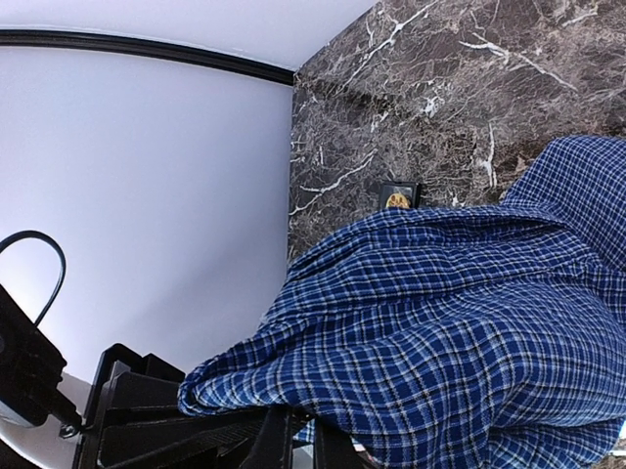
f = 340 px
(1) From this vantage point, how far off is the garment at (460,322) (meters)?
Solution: It's about 0.103 m away.
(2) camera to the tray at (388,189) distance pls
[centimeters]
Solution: 44.3 cm or so.
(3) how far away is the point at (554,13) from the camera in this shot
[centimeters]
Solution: Approximately 22.4 cm.
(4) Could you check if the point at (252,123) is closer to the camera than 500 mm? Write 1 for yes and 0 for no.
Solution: 0
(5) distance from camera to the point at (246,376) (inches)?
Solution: Estimated at 3.7 in.
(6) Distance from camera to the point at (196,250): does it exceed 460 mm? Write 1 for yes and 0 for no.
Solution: 1
